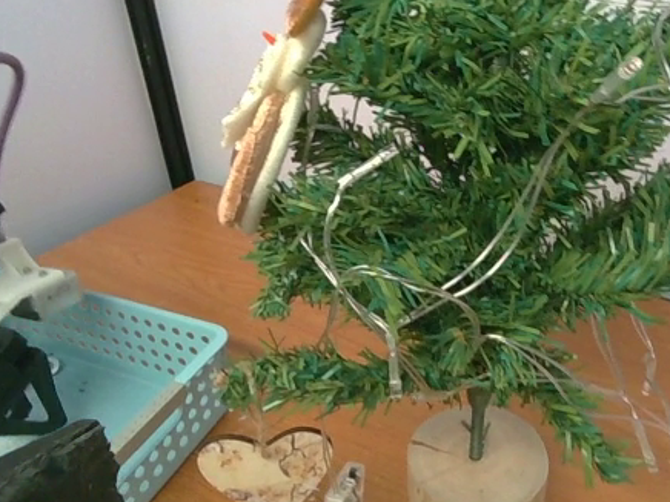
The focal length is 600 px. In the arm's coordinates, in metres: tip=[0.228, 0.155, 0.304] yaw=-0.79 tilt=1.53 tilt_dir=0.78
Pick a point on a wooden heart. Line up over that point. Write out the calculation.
Wooden heart: pixel (269, 484)
Spot straight below the gripper: below the picture
Offset right in the picture ≈ -0.087 m
Offset up in the picture ≈ 0.166 m
Picture right, in the arm's axes = (cos(yaw), sin(yaw)) = (cos(-0.79), sin(-0.79)) = (0.704, -0.710)
Picture up, in the arm's axes = (-sin(yaw), cos(yaw)) = (0.710, 0.704)
Move = offset right × picture right + offset up × picture up = -0.087 × (0.704, -0.710) + 0.166 × (0.710, 0.704) = (0.057, 0.179) m
New position = tip + move = (0.228, 0.155) + (0.057, 0.179) = (0.285, 0.334) m
Distance to move = √(0.057² + 0.179²) = 0.188 m
Lined up before moving (within 0.02 m)? 0.188 ≥ 0.02, so no
